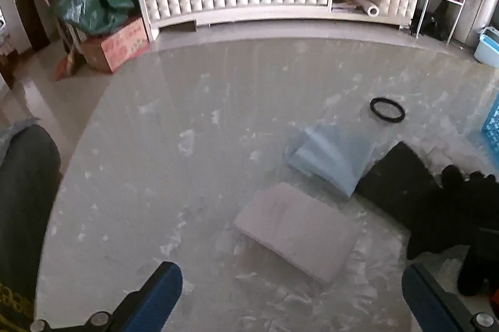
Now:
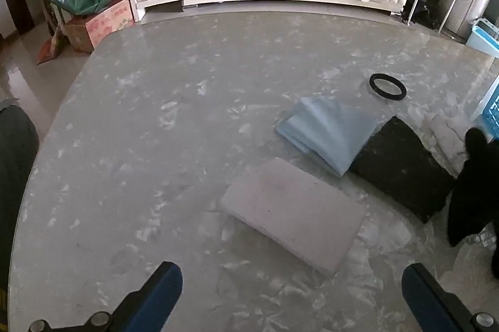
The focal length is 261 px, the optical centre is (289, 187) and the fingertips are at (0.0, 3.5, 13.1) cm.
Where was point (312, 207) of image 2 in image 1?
[312, 225]
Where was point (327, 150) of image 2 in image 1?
[330, 173]
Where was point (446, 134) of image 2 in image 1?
[443, 153]
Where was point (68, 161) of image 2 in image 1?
[95, 183]
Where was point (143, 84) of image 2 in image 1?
[162, 113]
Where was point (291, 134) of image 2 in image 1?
[296, 160]
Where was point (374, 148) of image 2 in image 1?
[377, 170]
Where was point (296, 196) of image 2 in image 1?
[298, 215]
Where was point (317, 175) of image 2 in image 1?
[318, 197]
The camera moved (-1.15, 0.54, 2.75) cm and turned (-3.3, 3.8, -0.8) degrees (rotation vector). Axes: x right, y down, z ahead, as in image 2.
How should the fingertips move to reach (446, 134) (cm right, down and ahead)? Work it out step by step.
Same point in image 1: (443, 153)
Lens distortion: too large to triangulate
Estimated depth ~ 23.9 cm
Right of the camera ~ 16.9 cm
Down from the camera ~ -5.7 cm
Offset = (right, down, depth) - fingertips = (16.9, -5.7, 23.9) - (0.0, 3.5, 13.1) = (16.9, -9.2, 10.8) cm
Between the fingers? no
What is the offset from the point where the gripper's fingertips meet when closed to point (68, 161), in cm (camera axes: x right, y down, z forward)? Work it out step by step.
Same point in image 1: (95, 183)
Lens distortion: too large to triangulate
Estimated depth ~ 19.2 cm
Right of the camera ~ -22.3 cm
Down from the camera ~ -2.7 cm
Offset = (right, down, depth) - fingertips = (-22.3, -2.7, 19.2) - (0.0, 3.5, 13.1) = (-22.3, -6.2, 6.1) cm
Between the fingers? no
